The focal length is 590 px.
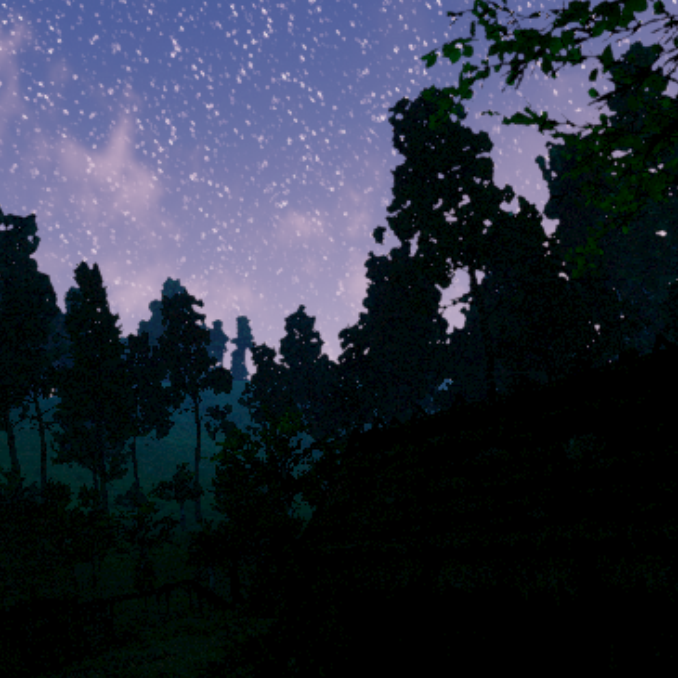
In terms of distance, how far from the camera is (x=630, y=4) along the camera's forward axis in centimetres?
766

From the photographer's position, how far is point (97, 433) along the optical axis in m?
66.8

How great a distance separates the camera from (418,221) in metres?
78.6

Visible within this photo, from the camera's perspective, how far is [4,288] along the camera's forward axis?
224 feet

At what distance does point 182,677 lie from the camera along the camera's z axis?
855 inches

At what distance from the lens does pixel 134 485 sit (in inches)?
2867
